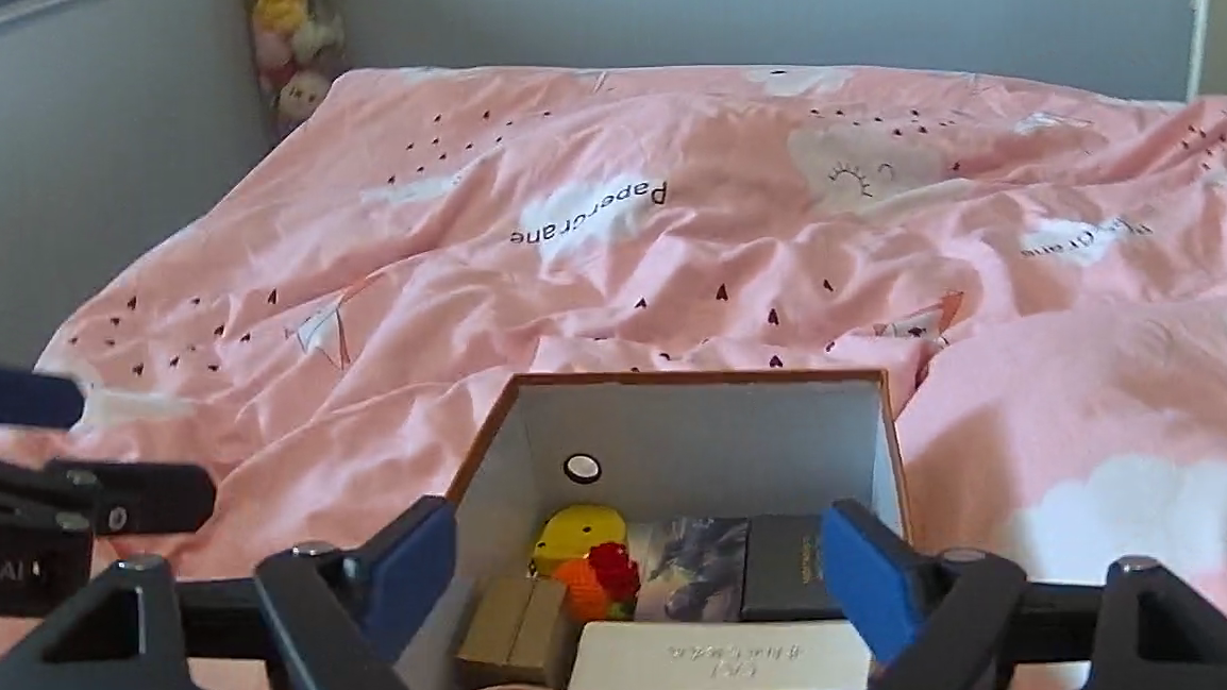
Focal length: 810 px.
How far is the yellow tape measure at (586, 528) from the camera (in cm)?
48.8
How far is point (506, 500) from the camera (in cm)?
42.8
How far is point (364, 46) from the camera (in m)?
2.135
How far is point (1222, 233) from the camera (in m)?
0.687
